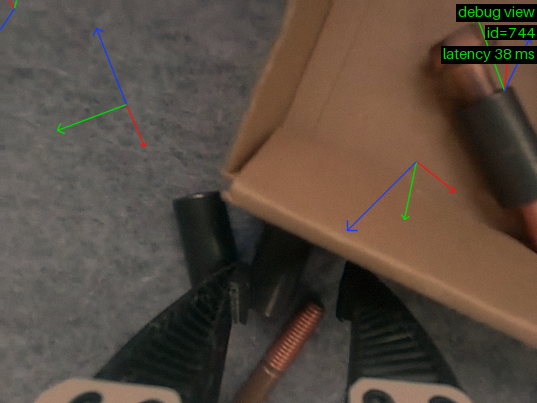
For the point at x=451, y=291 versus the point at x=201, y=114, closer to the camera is the point at x=451, y=291.
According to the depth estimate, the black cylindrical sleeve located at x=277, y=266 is 4.9 in from the camera.
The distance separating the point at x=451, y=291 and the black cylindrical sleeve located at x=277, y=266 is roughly 2.2 in.
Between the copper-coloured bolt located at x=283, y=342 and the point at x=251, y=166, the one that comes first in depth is the point at x=251, y=166.
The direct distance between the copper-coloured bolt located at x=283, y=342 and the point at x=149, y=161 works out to 3.2 in.
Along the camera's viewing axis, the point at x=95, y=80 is 5.5 in out.
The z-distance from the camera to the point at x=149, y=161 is 5.5 in.
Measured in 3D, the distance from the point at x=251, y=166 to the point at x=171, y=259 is 2.7 in.
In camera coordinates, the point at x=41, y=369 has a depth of 6.0 in.
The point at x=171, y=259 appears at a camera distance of 5.6 in.
